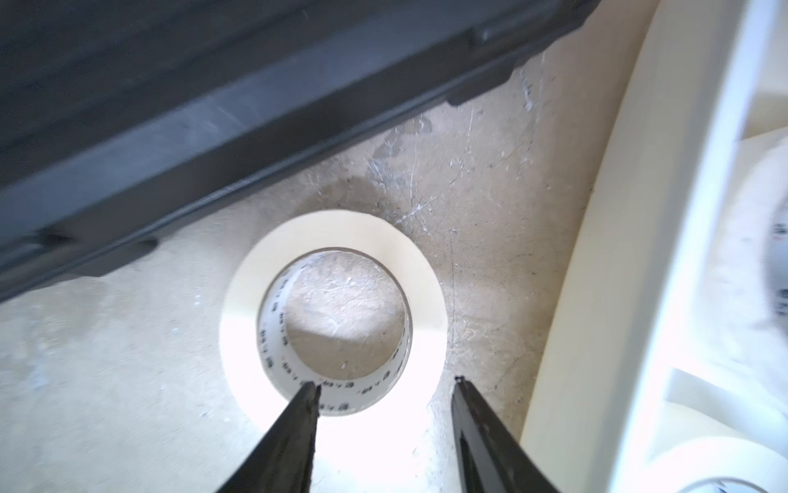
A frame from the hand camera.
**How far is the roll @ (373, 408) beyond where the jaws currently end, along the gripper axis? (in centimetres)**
2.7

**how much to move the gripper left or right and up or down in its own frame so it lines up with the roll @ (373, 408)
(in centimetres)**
0.9 left, 4.5 down

